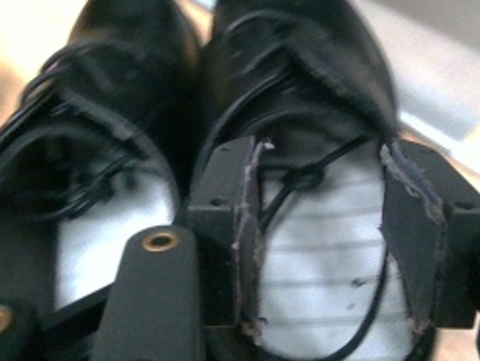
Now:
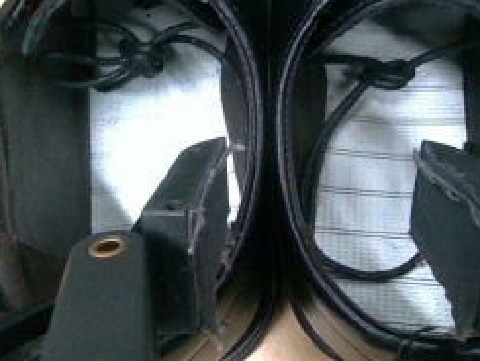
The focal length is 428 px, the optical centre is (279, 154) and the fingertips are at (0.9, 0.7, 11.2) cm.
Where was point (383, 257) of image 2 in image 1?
[326, 347]
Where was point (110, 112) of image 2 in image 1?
[77, 239]
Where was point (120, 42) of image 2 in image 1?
[80, 175]
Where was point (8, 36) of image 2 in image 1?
out of view
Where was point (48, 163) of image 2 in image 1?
[11, 288]
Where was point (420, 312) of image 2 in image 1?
out of view
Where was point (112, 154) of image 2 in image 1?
[79, 274]
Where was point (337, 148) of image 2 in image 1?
[276, 245]
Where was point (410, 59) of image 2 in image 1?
[318, 162]
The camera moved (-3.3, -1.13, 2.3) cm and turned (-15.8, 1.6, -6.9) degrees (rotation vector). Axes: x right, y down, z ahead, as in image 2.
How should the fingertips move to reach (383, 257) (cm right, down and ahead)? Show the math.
In image 1: (326, 347)
Lens distortion: small
With the camera's turn undone = (326, 347) rotated by (15.8, -1.6, 6.9) degrees = (296, 221)
Shift in x = 296 − 383 = -87 px
Pixels from centre = 296 − 279 = 17 px
Depth = (focal length × move right − pixels from centre × move ahead) / shift = (428 × (-3.3) − 17 × 2.3) / (-87) = (-1412.4 − 39.1) / (-87) = -1451.5 / (-87) = 16.7 cm
Right of the camera = (x − centre x) × depth / focal length = (383 − 279) × 16.7 / 428 = 4.1 cm
Down from the camera = (y − centre y) × depth / focal length = (257 − 154) × 16.7 / 428 = 4.0 cm
From the fingertips = (right, down, depth) − fingertips = (4.1, 4.0, 16.7) − (0.9, 0.7, 11.2) = (3.2, 3.3, 5.5) cm
Is that point where the fingertips would close? no
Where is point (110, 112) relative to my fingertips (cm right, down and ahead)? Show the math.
In image 1: (77, 239)
Lens distortion: small
With the camera's turn undone = (77, 239) rotated by (15.8, -1.6, 6.9) degrees = (62, 95)
Shift in x = 62 − 110 = -48 px
Pixels from centre = 62 − 279 = -217 px
Depth = (focal length × move right − pixels from centre × move ahead) / shift = (428 × (-3.3) − (-217) × 2.3) / (-48) = (-1412.4 − (-499.1)) / (-48) = -913.3 / (-48) = 19.0 cm
Right of the camera = (x − centre x) × depth / focal length = (110 − 279) × 19.0 / 428 = -7.5 cm
Down from the camera = (y − centre y) × depth / focal length = (112 − 154) × 19.0 / 428 = -1.9 cm
From the fingertips = (right, down, depth) − fingertips = (-7.5, -1.9, 19.0) − (0.9, 0.7, 11.2) = (-8.4, -2.6, 7.8) cm
Is that point where the fingertips would close? no
